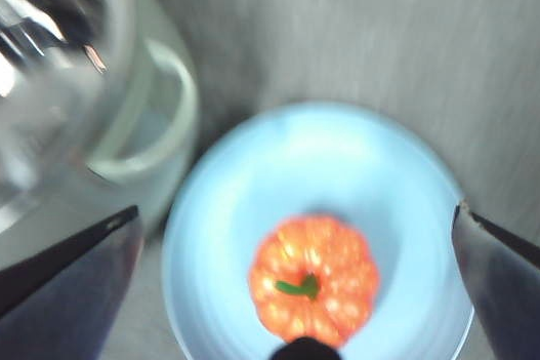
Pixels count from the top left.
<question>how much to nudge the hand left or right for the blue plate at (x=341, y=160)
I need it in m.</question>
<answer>It comes to 0.032 m to the right.</answer>
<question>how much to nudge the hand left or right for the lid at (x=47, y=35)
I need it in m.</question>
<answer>It comes to 0.188 m to the left.</answer>
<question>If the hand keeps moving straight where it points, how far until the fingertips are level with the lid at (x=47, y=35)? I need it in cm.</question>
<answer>I'd say 23.6 cm.</answer>
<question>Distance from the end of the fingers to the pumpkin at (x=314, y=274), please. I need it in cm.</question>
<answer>Estimated at 13.4 cm.</answer>
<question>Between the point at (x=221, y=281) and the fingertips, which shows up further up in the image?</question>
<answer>In the image, the fingertips appear further up.</answer>
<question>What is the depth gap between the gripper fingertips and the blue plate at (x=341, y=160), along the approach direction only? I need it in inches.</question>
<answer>About 7.3 in.</answer>
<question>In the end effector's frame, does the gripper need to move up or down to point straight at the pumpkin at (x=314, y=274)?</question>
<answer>Move down.</answer>
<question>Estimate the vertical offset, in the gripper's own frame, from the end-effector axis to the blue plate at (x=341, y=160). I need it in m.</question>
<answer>Move 0.069 m down.</answer>
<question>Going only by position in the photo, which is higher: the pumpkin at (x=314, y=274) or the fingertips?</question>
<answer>The fingertips are higher in the photo.</answer>
